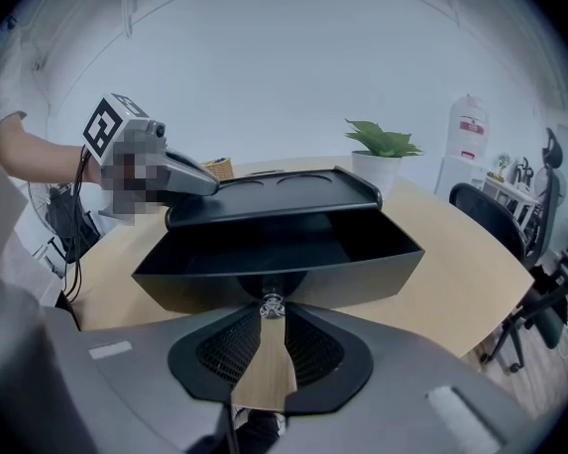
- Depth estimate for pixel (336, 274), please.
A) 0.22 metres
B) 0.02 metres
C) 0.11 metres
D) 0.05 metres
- C
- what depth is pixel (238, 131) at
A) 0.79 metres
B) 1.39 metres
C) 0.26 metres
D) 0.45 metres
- A
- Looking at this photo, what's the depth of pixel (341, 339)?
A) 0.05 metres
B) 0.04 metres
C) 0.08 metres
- A
